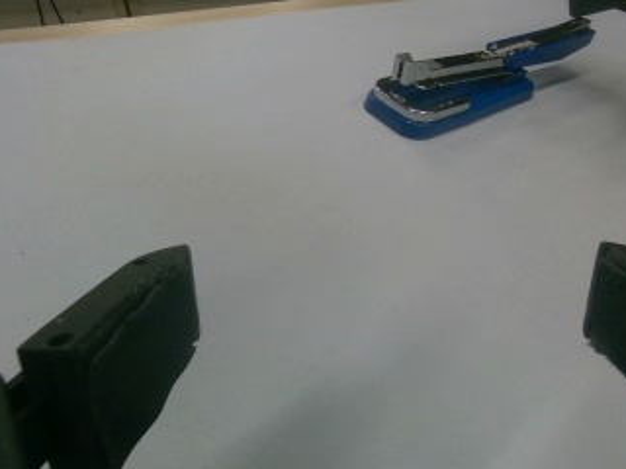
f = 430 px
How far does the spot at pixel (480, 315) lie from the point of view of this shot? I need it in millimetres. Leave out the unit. 169
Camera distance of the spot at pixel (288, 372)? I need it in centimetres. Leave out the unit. 15.0
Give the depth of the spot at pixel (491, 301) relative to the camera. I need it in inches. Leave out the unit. 6.9
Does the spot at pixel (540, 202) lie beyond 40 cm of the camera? Nope
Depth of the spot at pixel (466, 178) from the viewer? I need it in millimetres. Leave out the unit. 236
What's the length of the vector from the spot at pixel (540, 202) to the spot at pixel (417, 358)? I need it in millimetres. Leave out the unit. 128
